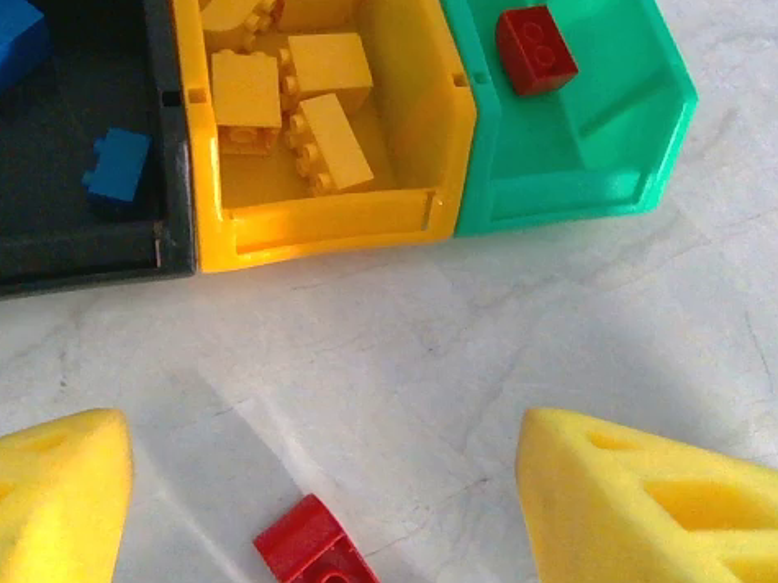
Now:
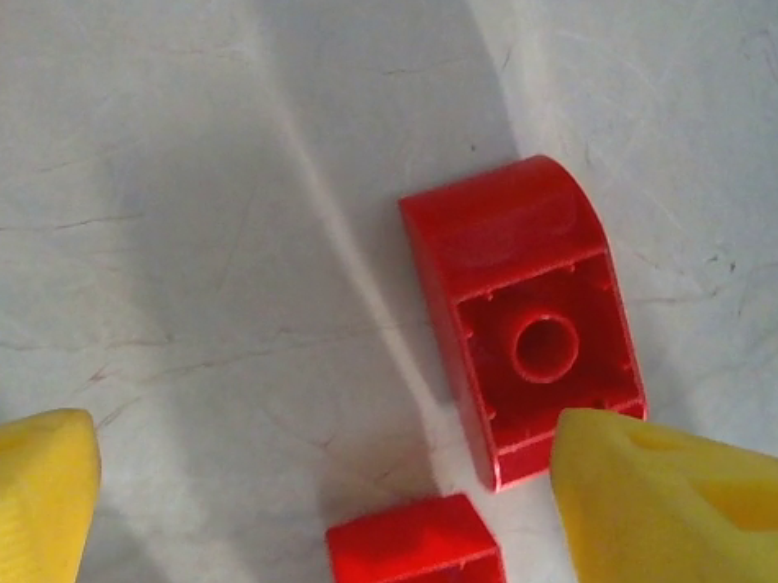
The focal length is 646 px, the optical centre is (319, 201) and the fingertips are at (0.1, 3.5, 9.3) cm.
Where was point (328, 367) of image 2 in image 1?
out of view
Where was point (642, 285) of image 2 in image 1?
[387, 535]
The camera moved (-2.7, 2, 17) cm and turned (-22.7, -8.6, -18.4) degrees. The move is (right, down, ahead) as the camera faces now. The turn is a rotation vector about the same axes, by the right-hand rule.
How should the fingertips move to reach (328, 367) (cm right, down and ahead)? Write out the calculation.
Match in image 1: out of view, so can't triangulate
Depth ≈ 13.6 cm
Right of the camera = (x - centre x) * depth / focal length = (328 - 319) * 13.6 / 646 = 0.2 cm
Down from the camera = (y - centre y) * depth / focal length = (367 - 201) * 13.6 / 646 = 3.5 cm
From the fingertips = (right, down, depth) - fingertips = (0.2, 3.5, 13.6) - (0.1, 3.5, 9.3) = (0.1, 0.0, 4.3) cm
Between the fingers? no
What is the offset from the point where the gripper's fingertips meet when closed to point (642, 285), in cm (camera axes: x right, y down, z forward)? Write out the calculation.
Match in image 1: (387, 535)
Lens distortion: small
Corrected for the turn = (387, 535) rotated by (22.7, 8.6, 18.4) degrees = (412, 278)
Shift in x = 412 - 642 = -230 px
Pixels from centre = 412 - 319 = 93 px
Depth = (focal length * move right - pixels from centre * move ahead) / shift = (646 * (-2.7) - 93 * 17) / (-230) = (-1744.2 - 1581) / (-230) = -3325.2 / (-230) = 14.5 cm
Right of the camera = (x - centre x) * depth / focal length = (642 - 319) * 14.5 / 646 = 7.2 cm
Down from the camera = (y - centre y) * depth / focal length = (285 - 201) * 14.5 / 646 = 1.9 cm
From the fingertips = (right, down, depth) - fingertips = (7.2, 1.9, 14.5) - (0.1, 3.5, 9.3) = (7.1, -1.6, 5.2) cm
Between the fingers? no
